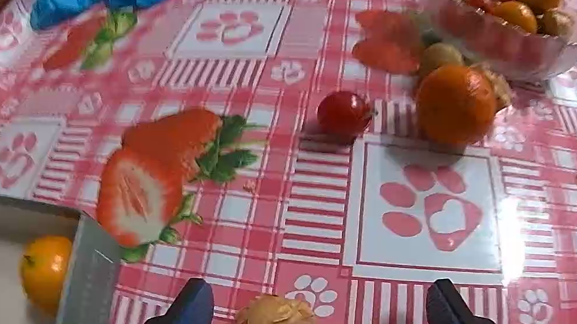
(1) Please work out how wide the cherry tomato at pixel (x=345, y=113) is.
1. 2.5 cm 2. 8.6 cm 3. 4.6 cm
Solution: 1. 2.5 cm
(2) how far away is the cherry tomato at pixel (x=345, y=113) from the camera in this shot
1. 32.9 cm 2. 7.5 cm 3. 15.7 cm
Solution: 3. 15.7 cm
